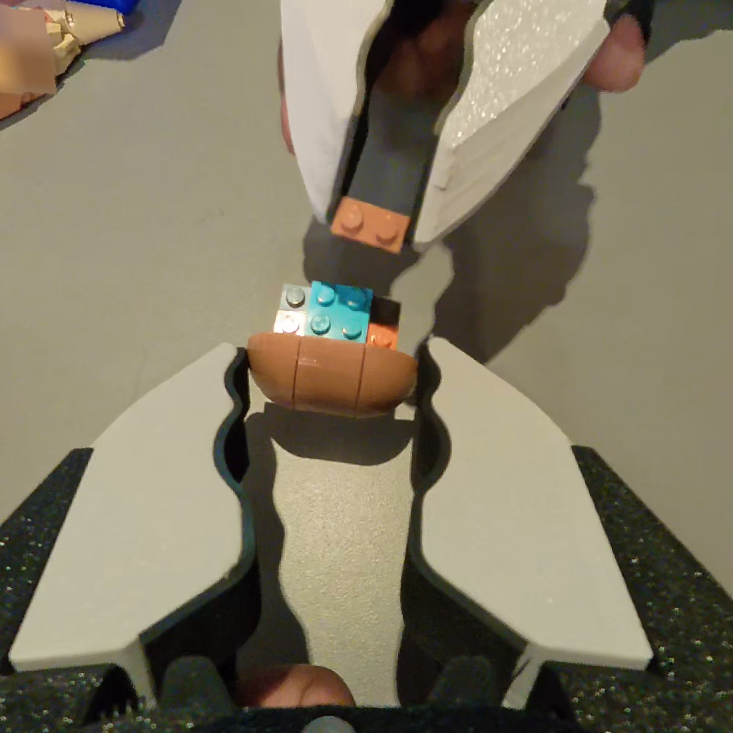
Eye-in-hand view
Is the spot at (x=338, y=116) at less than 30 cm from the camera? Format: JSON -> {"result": true}
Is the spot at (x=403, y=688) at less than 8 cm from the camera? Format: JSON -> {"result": false}
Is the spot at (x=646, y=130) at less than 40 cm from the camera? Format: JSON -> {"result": true}
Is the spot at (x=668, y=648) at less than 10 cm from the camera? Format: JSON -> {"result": true}
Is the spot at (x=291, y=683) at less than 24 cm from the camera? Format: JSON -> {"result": true}
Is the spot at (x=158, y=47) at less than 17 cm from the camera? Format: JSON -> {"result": false}
